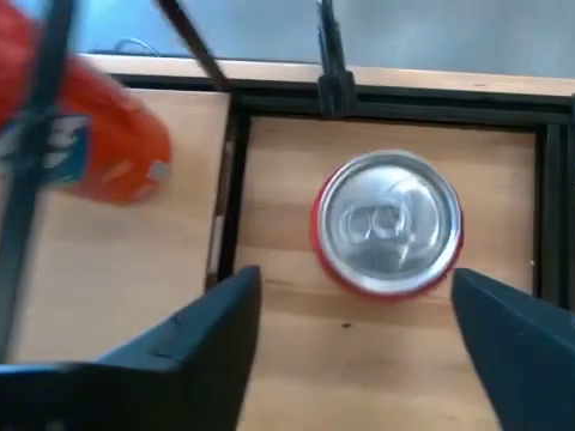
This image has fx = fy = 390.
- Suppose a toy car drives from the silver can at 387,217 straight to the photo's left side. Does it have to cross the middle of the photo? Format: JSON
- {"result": "yes"}
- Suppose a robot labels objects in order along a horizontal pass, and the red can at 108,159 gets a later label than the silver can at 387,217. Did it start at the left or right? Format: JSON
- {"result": "right"}
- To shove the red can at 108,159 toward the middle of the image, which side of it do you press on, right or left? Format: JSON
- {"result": "left"}
